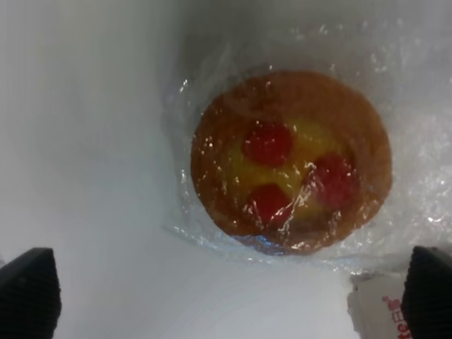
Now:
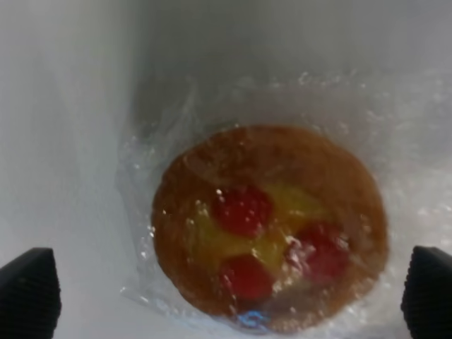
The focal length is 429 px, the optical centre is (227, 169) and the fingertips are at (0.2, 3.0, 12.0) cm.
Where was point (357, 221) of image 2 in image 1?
[365, 150]
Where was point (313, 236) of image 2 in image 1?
[328, 164]
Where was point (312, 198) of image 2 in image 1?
[328, 130]
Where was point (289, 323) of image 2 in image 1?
[304, 242]
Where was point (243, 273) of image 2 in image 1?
[267, 198]
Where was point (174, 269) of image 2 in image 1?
[210, 195]
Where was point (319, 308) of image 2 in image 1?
[332, 228]
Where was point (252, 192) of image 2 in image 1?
[277, 126]
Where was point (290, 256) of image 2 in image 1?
[307, 182]
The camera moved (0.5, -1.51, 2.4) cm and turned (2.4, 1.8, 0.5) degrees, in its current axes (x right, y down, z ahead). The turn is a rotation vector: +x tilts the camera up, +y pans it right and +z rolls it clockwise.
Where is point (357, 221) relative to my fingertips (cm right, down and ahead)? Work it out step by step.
Same point in image 1: (365, 150)
Lens distortion: small
Without the rotation = (365, 150) rotated by (-2.4, -1.8, -0.5) degrees = (350, 167)
Parallax in y = 167 - 221 = -54 px
Pixels from centre = 167 - 169 = -2 px
Depth = (focal length * move down - pixels from centre * move ahead) / parallax = (429 * (-1.51) - (-2) * 2.4) / (-54) = (-647.79 - (-4.8)) / (-54) = -642.99 / (-54) = 11.9 cm
Right of the camera = (x - centre x) * depth / focal length = (357 - 227) * 11.9 / 429 = 3.6 cm
Down from the camera = (y - centre y) * depth / focal length = (221 - 169) * 11.9 / 429 = 1.4 cm
From the fingertips = (right, down, depth) - fingertips = (3.6, 1.4, 11.9) - (0.2, 3.0, 12.0) = (3.4, -1.6, -0.1) cm
If I closed now, would that point be between the fingertips? maybe
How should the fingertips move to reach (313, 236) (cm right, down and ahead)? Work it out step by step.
Same point in image 1: (328, 164)
Lens distortion: small
Without the rotation = (328, 164) rotated by (-2.4, -1.8, -0.5) degrees = (314, 181)
Parallax in y = 181 - 236 = -55 px
Pixels from centre = 181 - 169 = 12 px
Depth = (focal length * move down - pixels from centre * move ahead) / parallax = (429 * (-1.51) - 12 * 2.4) / (-55) = (-647.79 - 28.8) / (-55) = -676.59 / (-55) = 12.3 cm
Right of the camera = (x - centre x) * depth / focal length = (313 - 227) * 12.3 / 429 = 2.5 cm
Down from the camera = (y - centre y) * depth / focal length = (236 - 169) * 12.3 / 429 = 1.9 cm
From the fingertips = (right, down, depth) - fingertips = (2.5, 1.9, 12.3) - (0.2, 3.0, 12.0) = (2.3, -1.1, 0.3) cm
If I closed now, would that point be between the fingertips? maybe
